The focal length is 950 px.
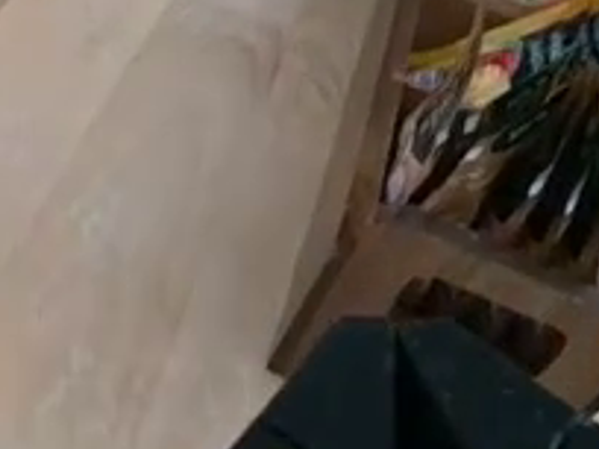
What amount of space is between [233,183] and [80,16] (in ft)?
0.286

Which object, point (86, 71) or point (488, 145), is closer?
point (488, 145)

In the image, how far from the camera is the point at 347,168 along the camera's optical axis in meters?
0.302

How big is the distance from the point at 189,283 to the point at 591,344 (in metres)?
0.107

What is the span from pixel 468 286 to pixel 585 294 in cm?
2.7

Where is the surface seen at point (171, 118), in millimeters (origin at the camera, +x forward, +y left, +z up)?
(306, 41, 35)

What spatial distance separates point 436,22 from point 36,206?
155 mm

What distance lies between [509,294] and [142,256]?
102 mm

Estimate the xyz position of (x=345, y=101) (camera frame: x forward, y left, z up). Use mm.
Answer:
(345, -17, 45)

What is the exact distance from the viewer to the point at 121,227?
0.875ft

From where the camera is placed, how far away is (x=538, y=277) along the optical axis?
0.215 metres

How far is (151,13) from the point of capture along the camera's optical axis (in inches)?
13.40

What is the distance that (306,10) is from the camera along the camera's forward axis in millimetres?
379

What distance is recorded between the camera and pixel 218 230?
279 mm

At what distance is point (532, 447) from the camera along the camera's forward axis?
0.070 meters

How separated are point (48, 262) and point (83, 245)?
1.2 cm

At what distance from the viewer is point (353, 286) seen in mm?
226

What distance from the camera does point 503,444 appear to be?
0.071m

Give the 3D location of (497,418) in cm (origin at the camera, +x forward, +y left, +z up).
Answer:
(7.5, -1.6, -1.5)
